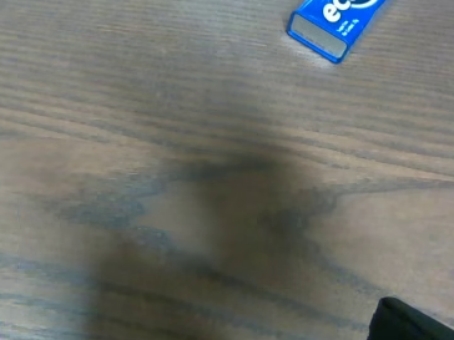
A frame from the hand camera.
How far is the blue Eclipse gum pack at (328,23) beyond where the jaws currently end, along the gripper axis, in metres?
0.171 metres.
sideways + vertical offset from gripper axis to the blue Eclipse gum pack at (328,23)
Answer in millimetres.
Right 83 millimetres, up 50 millimetres.
